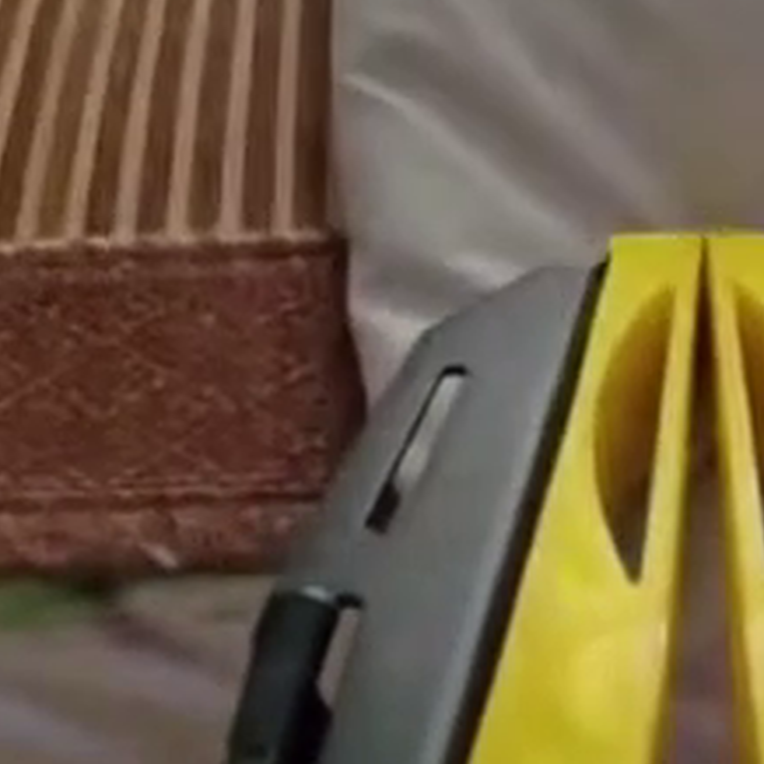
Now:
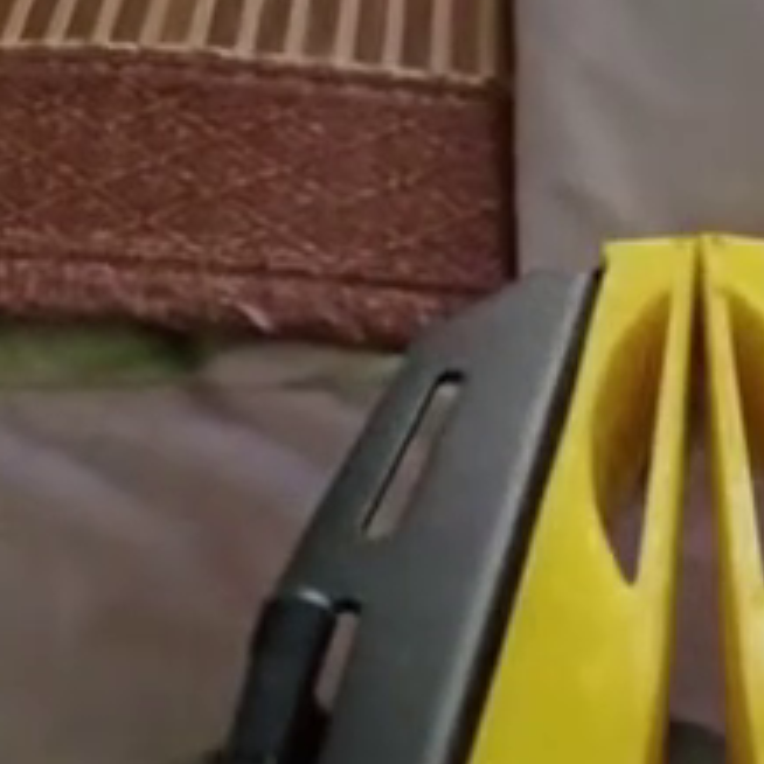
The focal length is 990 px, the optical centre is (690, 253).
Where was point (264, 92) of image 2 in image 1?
[148, 284]
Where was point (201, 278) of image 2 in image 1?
[101, 517]
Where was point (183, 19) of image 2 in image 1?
[59, 204]
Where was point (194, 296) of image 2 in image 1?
[95, 538]
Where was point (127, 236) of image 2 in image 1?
[22, 477]
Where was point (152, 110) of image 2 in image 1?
[33, 323]
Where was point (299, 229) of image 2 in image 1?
[194, 453]
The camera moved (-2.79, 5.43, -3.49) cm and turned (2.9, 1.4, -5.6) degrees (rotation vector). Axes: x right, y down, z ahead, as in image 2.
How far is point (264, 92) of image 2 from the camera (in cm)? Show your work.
Same point in image 1: (148, 284)
Lens distortion: too large to triangulate
Depth ≈ 27.4 cm
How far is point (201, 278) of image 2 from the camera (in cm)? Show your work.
Same point in image 1: (101, 517)
Lens distortion: too large to triangulate
Depth ≈ 23.8 cm
